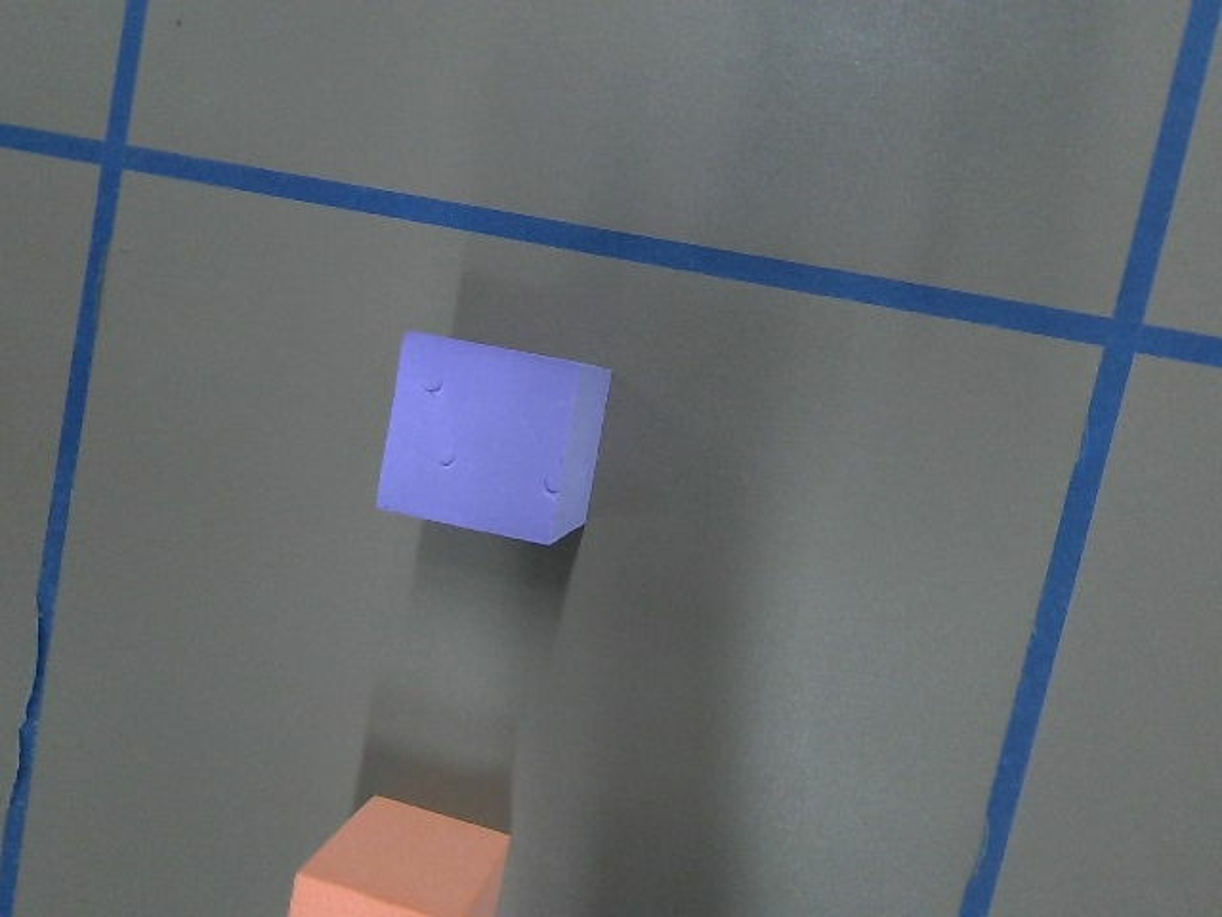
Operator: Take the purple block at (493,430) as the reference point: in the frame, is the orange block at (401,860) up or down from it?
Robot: Down
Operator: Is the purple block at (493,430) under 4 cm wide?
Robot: Nope
